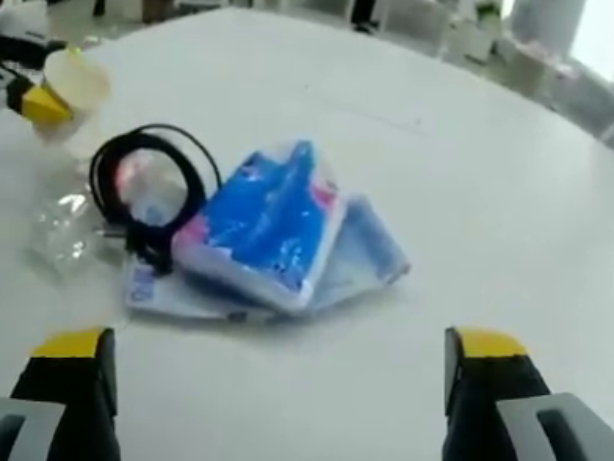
The blue packet at (270,218) or pixel (287,439): which one is farther away from the camera? Use a full sentence.
Of the two, the blue packet at (270,218) and pixel (287,439), the farther is the blue packet at (270,218).
Estimate, in the real 3D scene, the distance from pixel (80,240) to pixel (331,99). Report lengths in cm. Use a full sentence.
Measured in 3D, the distance from pixel (80,240) to pixel (331,99) is 41.9 cm.
closer one? pixel (331,99) / pixel (80,240)
Use a full sentence.
Between pixel (80,240) and pixel (331,99), the nearer to the camera turns out to be pixel (80,240).
Which one's nearer, pixel (350,135) or the cup at (77,79)? Use a full sentence.
Of pixel (350,135) and the cup at (77,79), the camera is closer to the cup at (77,79).
distance from camera to pixel (481,210) (cm)? Use a full sentence.
The scene depth at pixel (481,210) is 36.3 cm.
How far from the blue packet at (270,218) is pixel (350,135) (cm)? Use a full sentence.
The vector from pixel (350,135) to the blue packet at (270,218) has a length of 23.6 cm.
In terms of distance to the camera, which is greater: pixel (274,221) or pixel (97,344)? Use a full sentence.
Of the pair pixel (274,221) and pixel (97,344), the one farther out is pixel (274,221).
need distance the cup at (77,79) to pixel (97,344)
Report lengths in cm. Use a full sentence.
Pixel (97,344) lies at a distance from the cup at (77,79) of about 25.6 cm.
